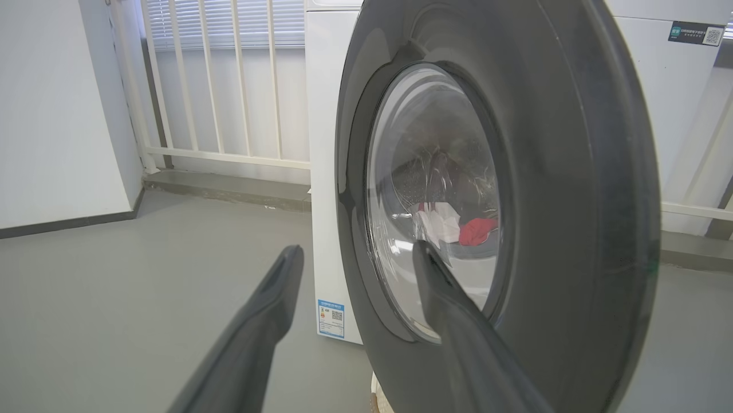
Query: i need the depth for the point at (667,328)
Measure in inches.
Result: 29.1 inches
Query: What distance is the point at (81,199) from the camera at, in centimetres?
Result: 108.7 centimetres
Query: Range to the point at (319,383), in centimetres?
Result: 57.6 centimetres
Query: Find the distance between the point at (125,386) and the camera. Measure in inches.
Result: 20.9 inches
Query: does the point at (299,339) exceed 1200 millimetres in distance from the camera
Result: no
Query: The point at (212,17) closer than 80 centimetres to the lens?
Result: no
